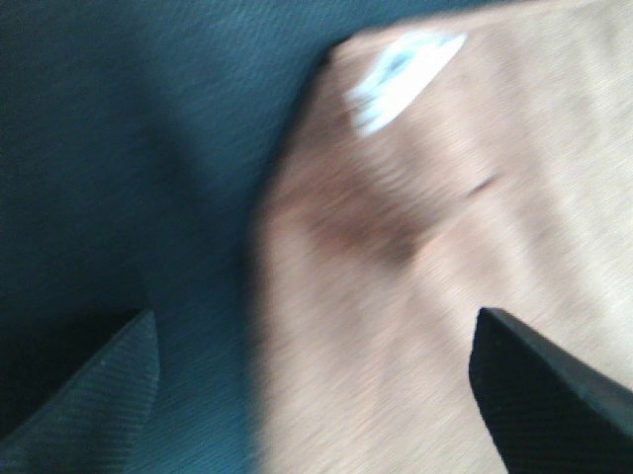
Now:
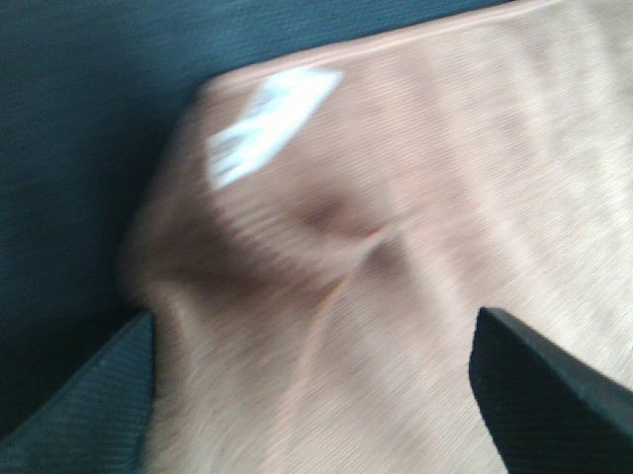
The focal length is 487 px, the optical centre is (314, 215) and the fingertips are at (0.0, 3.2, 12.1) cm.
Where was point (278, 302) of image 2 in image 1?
[377, 254]
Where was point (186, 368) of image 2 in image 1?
[292, 308]
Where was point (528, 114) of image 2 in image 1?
[595, 96]
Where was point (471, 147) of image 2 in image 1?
[546, 123]
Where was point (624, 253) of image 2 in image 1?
out of view
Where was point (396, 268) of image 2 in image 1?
[478, 230]
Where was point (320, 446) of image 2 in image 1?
[406, 385]
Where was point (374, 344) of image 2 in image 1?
[455, 298]
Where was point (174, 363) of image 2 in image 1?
[282, 304]
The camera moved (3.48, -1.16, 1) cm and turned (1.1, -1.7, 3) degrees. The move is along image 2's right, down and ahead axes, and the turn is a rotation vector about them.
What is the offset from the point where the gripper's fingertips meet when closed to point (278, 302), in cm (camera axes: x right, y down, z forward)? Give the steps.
In image 1: (377, 254)
Lens distortion: small
With the camera's turn undone = (377, 254) rotated by (-1.1, 1.7, -3) degrees = (394, 260)
Parallax in x = 394 - 278 = 116 px
Pixels from centre = 394 - 314 = 80 px
Depth = (focal length × move right - pixels from centre × move ahead) / parallax = (487 × 3.48 - 80 × 1) / 116 = (1694.76 - 80) / 116 = 1614.76 / 116 = 13.9 cm
Right of the camera = (x - centre x) × depth / focal length = (278 - 314) × 13.9 / 487 = -1.0 cm
Down from the camera = (y - centre y) × depth / focal length = (302 - 215) × 13.9 / 487 = 2.5 cm
From the fingertips = (right, down, depth) - fingertips = (-1.0, 2.5, 13.9) - (0.0, 3.2, 12.1) = (-1.0, -0.7, 1.8) cm
If I closed now, would that point be between the fingertips? no
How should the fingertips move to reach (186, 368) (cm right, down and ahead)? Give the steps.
In image 1: (292, 308)
Lens distortion: small
With the camera's turn undone = (292, 308) rotated by (-1.1, 1.7, -3) degrees = (312, 318)
Parallax in x = 312 - 186 = 126 px
Pixels from centre = 312 - 314 = -2 px
Depth = (focal length × move right - pixels from centre × move ahead) / parallax = (487 × 3.48 - (-2) × 1) / 126 = (1694.76 - (-2)) / 126 = 1696.76 / 126 = 13.5 cm
Right of the camera = (x - centre x) × depth / focal length = (186 - 314) × 13.5 / 487 = -3.5 cm
Down from the camera = (y - centre y) × depth / focal length = (368 - 215) × 13.5 / 487 = 4.2 cm
From the fingertips = (right, down, depth) - fingertips = (-3.5, 4.2, 13.5) - (0.0, 3.2, 12.1) = (-3.5, 1.0, 1.4) cm
If I closed now, would that point be between the fingertips? maybe
